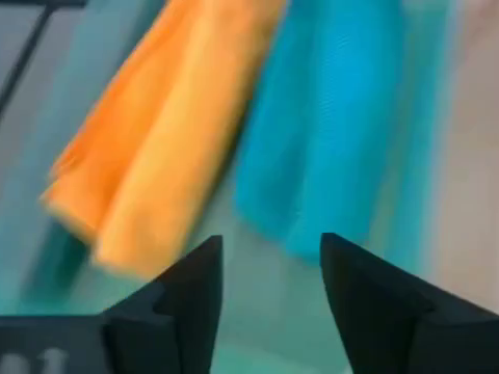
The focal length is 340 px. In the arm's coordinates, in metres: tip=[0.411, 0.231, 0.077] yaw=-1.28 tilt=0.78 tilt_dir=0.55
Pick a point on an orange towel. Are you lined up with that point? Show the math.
Orange towel: pixel (157, 145)
Where the gripper would land if lowered vertically: (293, 280)
Error right in the image ≈ -0.060 m
Error up in the image ≈ 0.063 m
Image right, in the arm's axes = (cos(yaw), sin(yaw)) = (cos(-1.28), sin(-1.28)) = (0.287, -0.958)
Image up, in the arm's axes = (-sin(yaw), cos(yaw)) = (0.958, 0.287)
Move = error right · image right + error up · image up = -0.060 · (0.287, -0.958) + 0.063 · (0.958, 0.287) = (0.043, 0.076) m
Target = tip + move = (0.411, 0.231) + (0.043, 0.076) = (0.454, 0.307) m
Distance to move = √(0.043² + 0.076²) = 0.087 m
Lined up (within 0.02 m)? 0.087 ≥ 0.02, so no
